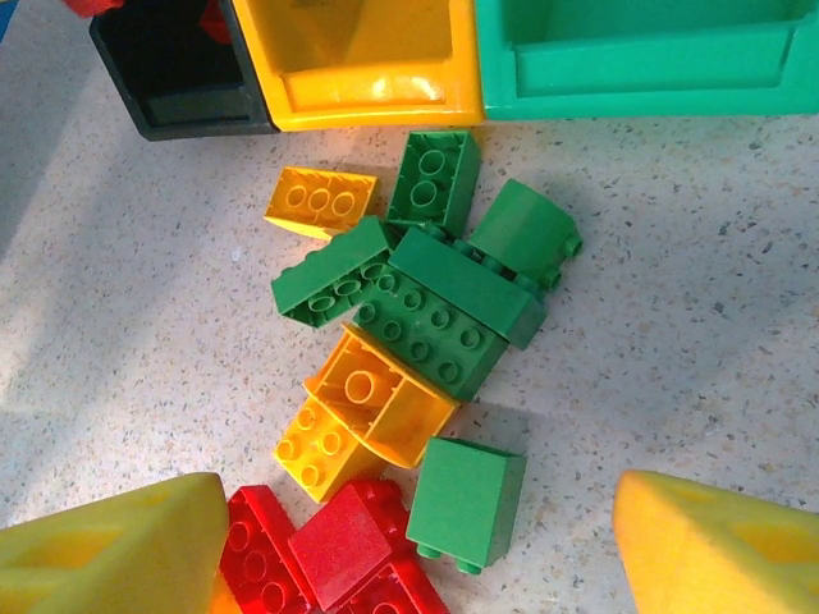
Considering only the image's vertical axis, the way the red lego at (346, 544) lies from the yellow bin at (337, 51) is down.
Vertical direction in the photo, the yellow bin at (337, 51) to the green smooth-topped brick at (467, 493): down.
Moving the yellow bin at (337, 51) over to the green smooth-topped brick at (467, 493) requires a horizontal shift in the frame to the right.
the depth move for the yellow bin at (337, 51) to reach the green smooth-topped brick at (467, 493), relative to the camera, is closer
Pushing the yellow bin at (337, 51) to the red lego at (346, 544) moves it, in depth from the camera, closer
